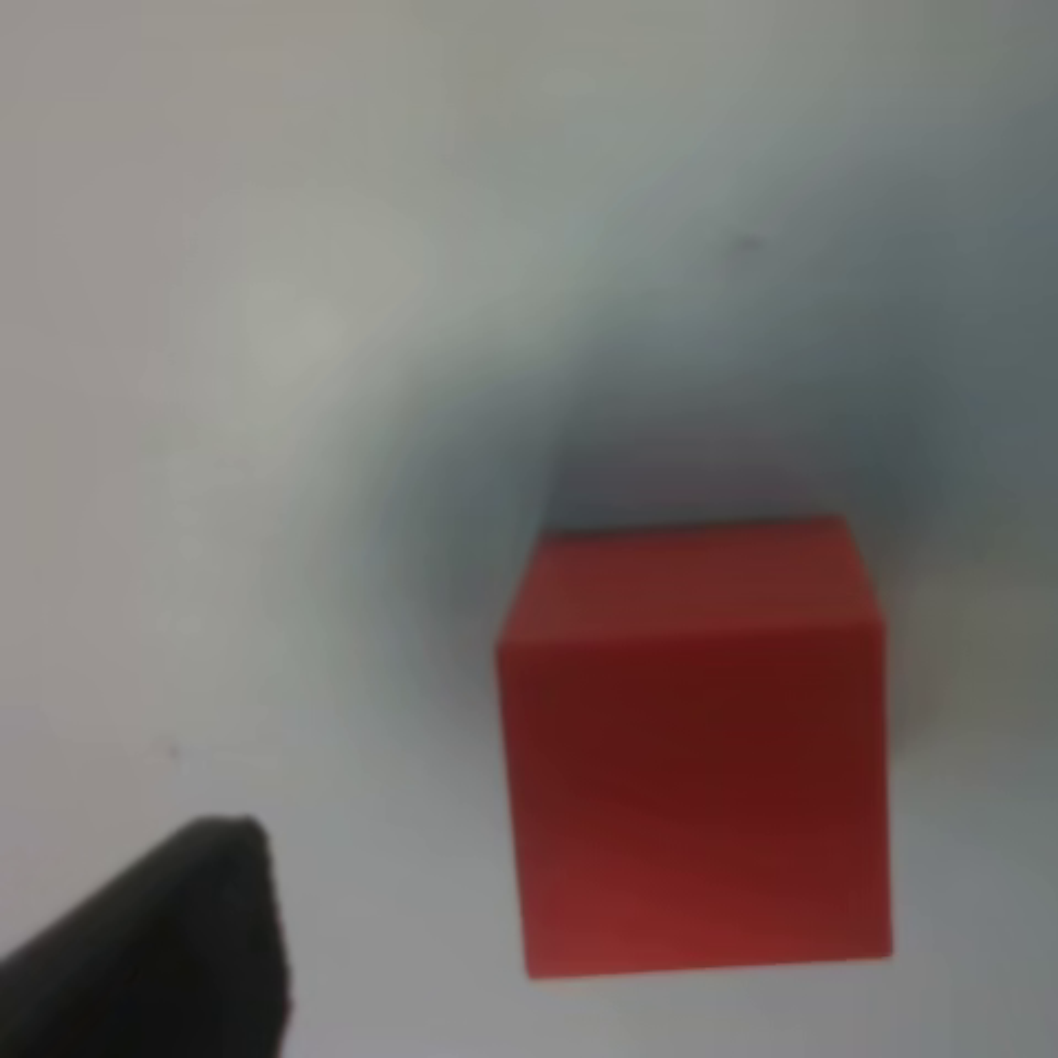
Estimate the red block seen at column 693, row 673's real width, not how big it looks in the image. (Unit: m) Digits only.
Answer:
0.04
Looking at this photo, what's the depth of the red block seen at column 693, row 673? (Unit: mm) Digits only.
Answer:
135
